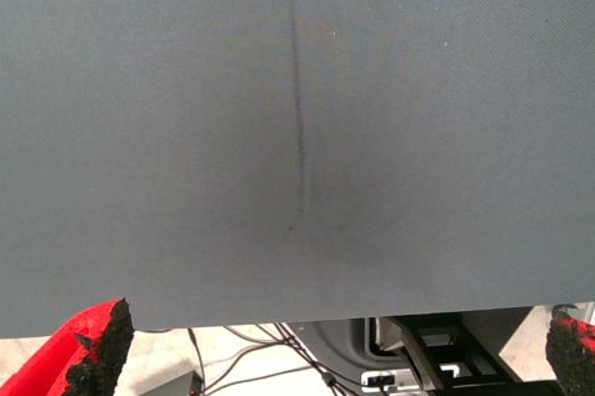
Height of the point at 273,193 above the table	0.000 m
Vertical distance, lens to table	0.250 m
